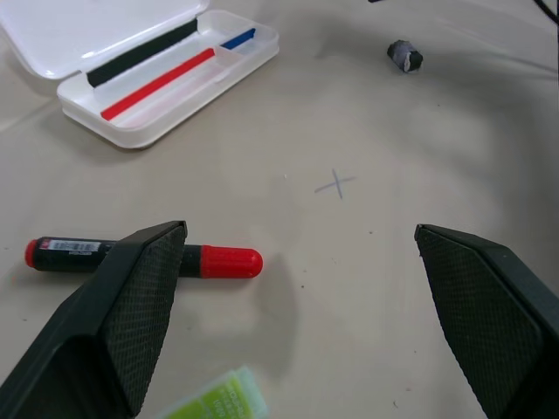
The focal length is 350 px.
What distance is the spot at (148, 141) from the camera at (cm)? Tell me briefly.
In camera coordinates, the spot at (148, 141) has a depth of 24.4 centimetres.
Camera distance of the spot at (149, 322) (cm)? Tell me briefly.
The spot at (149, 322) has a depth from the camera of 7.4 centimetres.
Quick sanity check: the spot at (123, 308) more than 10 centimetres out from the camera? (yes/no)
No
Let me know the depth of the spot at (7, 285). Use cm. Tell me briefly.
From where the picture was taken, the spot at (7, 285) is about 17.9 centimetres away.
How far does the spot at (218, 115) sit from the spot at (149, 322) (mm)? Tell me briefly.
The distance from the spot at (149, 322) to the spot at (218, 115) is 219 millimetres.
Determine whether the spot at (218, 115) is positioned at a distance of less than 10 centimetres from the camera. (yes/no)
No
